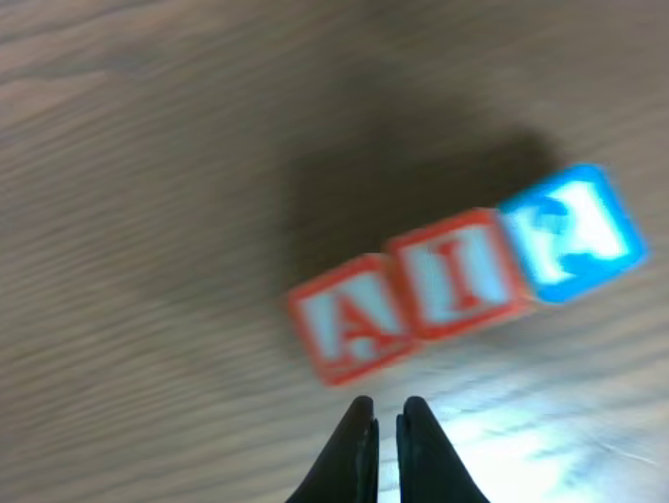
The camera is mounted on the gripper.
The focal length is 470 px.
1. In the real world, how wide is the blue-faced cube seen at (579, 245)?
about 3.0 cm
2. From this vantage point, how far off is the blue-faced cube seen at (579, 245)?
about 12.4 cm
